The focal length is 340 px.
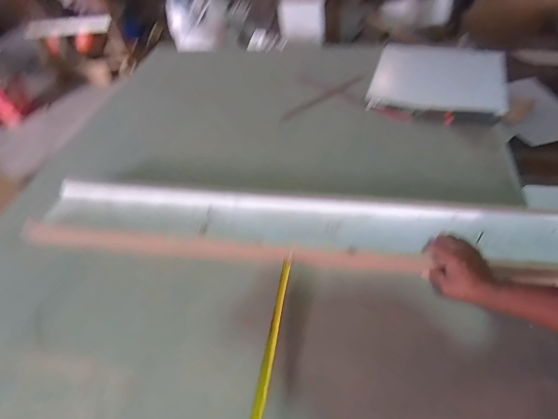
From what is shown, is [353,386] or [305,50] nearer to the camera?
[353,386]

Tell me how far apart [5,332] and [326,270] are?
22.04 inches

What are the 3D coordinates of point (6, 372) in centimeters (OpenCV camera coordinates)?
(-43.7, 26.4, 60.1)

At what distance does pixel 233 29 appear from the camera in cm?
212.3

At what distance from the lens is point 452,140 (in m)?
0.81

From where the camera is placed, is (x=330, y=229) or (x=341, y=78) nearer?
(x=330, y=229)

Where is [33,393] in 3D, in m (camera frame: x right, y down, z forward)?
(-0.390, 0.296, 0.592)

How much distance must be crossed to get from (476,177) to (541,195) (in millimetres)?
148

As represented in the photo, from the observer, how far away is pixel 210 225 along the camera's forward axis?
0.78m

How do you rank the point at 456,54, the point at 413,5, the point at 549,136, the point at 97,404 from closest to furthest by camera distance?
the point at 97,404 < the point at 456,54 < the point at 549,136 < the point at 413,5

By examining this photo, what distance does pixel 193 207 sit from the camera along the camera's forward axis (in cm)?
80.0

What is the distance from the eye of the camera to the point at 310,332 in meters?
0.60

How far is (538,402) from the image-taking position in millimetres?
459

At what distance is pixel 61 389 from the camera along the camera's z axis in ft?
1.97

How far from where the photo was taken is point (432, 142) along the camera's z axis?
0.82 m

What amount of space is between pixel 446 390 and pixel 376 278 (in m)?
0.21

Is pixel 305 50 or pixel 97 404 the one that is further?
pixel 305 50

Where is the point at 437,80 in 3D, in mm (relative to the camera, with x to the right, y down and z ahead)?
(692, -557, 1405)

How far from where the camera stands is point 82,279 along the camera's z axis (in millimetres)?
698

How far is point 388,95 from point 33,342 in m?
1.62

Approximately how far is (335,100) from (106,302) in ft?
2.37

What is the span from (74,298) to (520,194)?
963mm

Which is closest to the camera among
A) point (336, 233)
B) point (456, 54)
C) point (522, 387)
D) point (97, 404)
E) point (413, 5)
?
point (522, 387)
